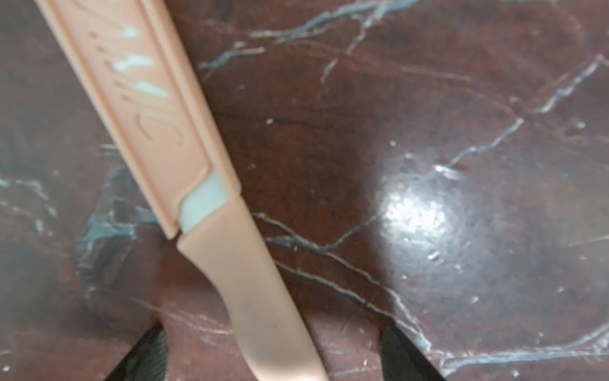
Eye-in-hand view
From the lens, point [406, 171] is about 3.0 inches away.
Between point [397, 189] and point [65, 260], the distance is 3.4 inches.
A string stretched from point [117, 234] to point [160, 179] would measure 1.0 inches.
